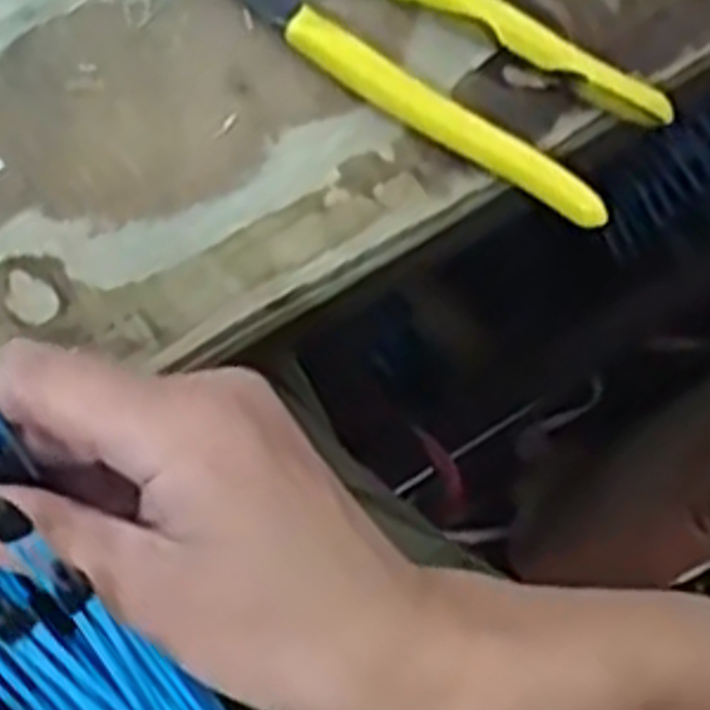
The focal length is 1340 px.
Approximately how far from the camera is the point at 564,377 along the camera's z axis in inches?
51.15

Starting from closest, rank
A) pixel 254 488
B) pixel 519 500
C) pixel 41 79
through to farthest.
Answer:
pixel 254 488 < pixel 41 79 < pixel 519 500

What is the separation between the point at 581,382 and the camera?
4.281 ft

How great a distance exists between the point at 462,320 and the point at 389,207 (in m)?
0.863

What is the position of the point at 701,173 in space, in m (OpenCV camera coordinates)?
(0.256, -0.132, 1.062)

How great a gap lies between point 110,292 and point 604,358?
94.8 centimetres

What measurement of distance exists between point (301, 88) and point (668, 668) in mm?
205

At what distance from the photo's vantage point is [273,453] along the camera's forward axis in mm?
299

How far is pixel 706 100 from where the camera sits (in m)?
1.073

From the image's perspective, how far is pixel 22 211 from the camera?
0.395 metres

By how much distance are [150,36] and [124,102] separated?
0.024m

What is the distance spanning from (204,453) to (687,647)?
135 millimetres

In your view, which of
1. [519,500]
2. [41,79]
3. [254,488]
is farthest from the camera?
[519,500]

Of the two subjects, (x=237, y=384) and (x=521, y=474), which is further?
(x=521, y=474)

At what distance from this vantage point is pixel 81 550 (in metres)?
0.292

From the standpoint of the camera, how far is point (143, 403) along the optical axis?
0.292 metres

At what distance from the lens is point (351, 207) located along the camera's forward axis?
0.407 metres

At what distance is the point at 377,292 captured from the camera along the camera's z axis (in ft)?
3.982

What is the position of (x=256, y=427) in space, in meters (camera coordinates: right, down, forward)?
(-0.022, 0.016, 0.300)

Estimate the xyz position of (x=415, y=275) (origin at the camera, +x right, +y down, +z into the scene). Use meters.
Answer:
(0.053, -0.070, 1.239)

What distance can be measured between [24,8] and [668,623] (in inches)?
10.33

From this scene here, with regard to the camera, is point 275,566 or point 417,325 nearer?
point 275,566

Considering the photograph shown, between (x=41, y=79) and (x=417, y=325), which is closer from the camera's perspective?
(x=41, y=79)
